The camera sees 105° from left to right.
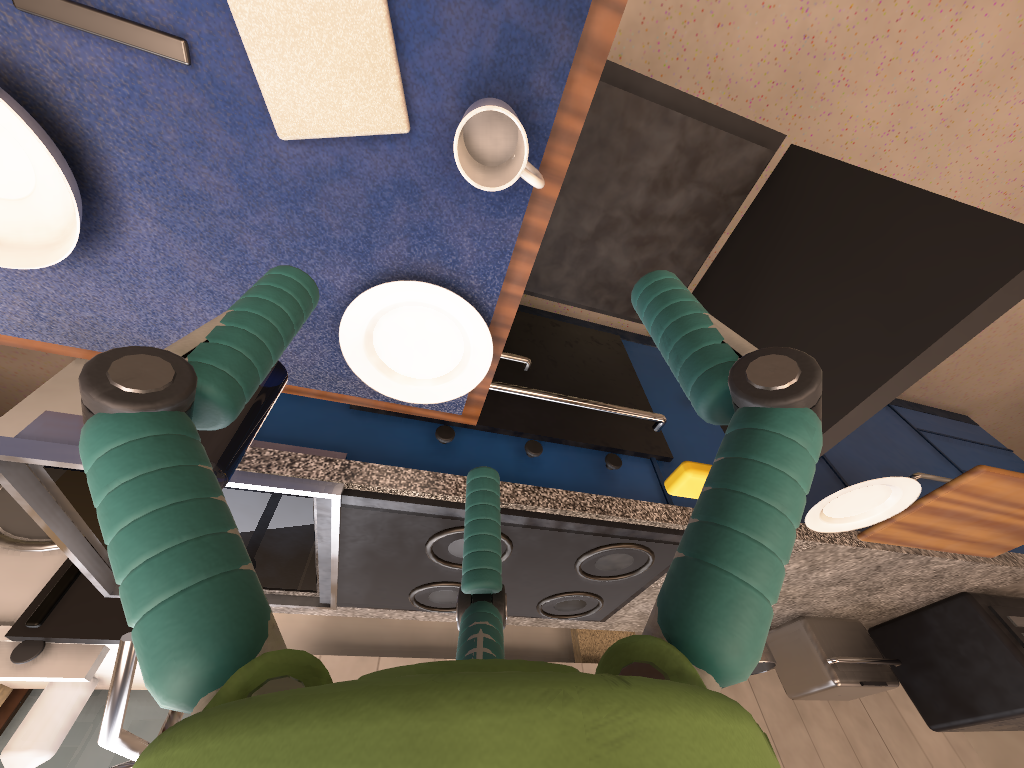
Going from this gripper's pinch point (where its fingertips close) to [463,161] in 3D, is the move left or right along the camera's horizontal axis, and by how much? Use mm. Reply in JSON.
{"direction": "left", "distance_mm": 45}

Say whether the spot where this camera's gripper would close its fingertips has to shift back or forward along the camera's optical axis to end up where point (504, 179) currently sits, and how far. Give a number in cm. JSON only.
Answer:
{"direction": "forward", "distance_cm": 32.5}

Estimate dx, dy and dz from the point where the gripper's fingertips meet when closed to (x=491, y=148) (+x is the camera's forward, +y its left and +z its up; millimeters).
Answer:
(364, 15, 292)

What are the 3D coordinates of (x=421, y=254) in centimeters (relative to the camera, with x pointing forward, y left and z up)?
(58.6, 13.6, 19.4)

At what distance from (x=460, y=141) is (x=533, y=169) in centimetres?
9.5

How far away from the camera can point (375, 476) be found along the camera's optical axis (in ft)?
2.474

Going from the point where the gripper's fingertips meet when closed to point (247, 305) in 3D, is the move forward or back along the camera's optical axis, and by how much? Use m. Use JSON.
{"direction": "back", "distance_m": 0.044}

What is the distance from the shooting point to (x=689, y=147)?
726mm

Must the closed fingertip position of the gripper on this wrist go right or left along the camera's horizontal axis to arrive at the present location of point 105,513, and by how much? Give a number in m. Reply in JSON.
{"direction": "left", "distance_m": 0.045}

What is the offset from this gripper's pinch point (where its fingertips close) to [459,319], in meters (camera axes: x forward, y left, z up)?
(0.515, 0.076, 0.101)

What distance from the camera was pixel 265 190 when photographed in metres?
0.519

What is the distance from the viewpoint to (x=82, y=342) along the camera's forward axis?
0.659 meters

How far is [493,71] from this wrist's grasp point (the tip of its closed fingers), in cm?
47.5

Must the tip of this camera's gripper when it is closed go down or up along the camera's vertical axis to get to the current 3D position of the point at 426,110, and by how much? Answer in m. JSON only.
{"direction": "up", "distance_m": 0.323}

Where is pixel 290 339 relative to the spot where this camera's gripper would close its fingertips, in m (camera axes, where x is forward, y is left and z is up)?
(-0.036, 0.042, 0.005)

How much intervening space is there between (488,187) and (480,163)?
0.090 meters

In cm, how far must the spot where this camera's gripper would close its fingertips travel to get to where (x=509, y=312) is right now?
55.9

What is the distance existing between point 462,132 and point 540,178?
111 millimetres

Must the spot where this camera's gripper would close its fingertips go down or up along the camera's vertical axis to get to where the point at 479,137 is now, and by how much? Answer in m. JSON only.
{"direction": "up", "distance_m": 0.300}

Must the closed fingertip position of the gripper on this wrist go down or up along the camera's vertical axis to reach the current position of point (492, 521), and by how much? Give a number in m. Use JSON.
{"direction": "down", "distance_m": 0.057}
